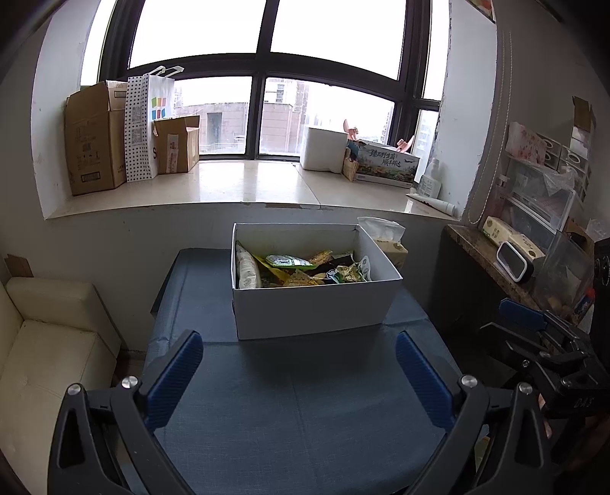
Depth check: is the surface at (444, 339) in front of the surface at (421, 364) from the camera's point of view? no
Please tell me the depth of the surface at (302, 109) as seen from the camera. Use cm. 91.7
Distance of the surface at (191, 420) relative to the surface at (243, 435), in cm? 7.9
